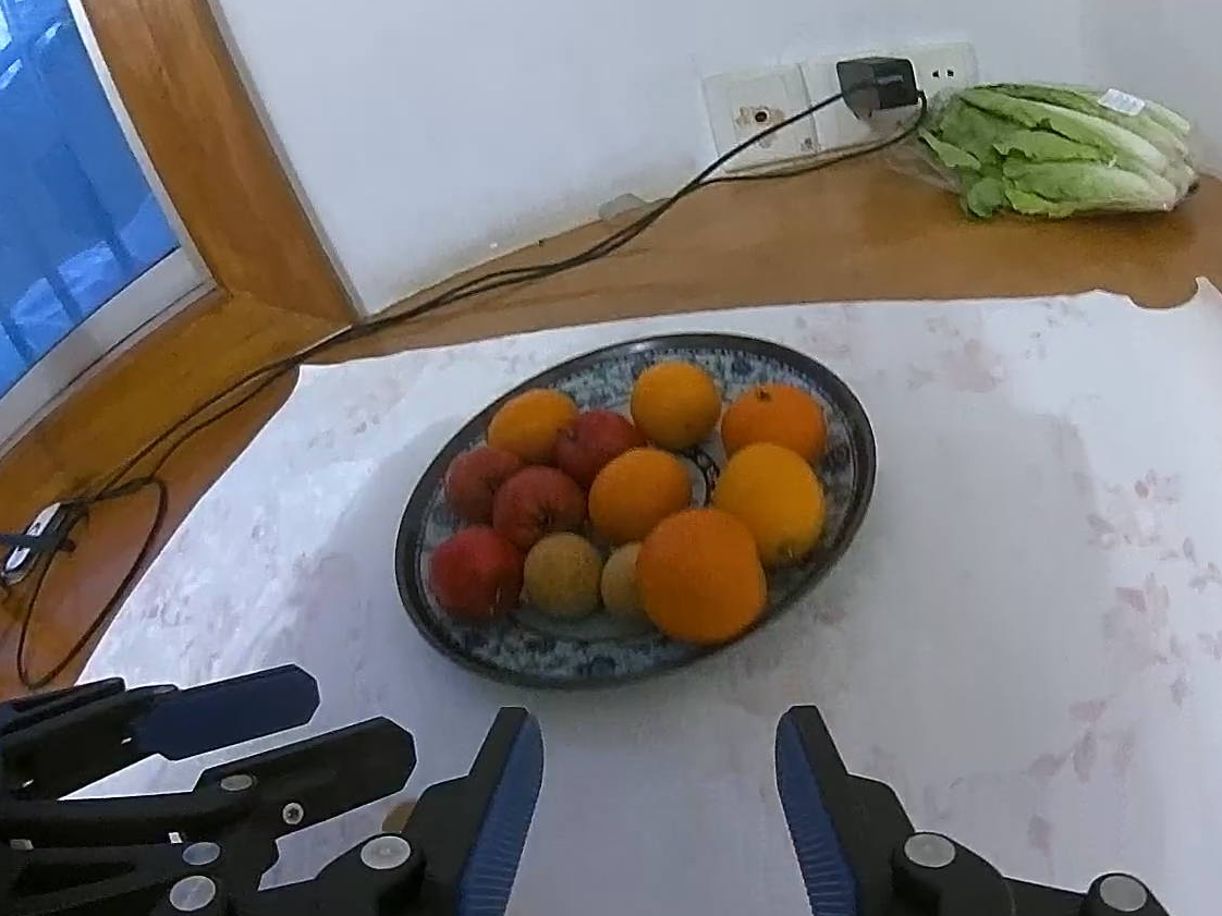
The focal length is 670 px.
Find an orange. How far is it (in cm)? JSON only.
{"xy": [646, 486], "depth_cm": 20.9}
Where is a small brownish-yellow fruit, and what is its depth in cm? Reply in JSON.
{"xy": [561, 574], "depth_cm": 20.1}
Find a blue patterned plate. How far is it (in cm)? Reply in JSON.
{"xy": [530, 648], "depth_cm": 20.5}
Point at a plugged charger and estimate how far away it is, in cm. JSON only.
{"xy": [876, 83], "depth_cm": 39.8}
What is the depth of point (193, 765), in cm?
21.6
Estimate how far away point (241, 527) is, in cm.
32.2
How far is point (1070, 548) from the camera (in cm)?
18.3
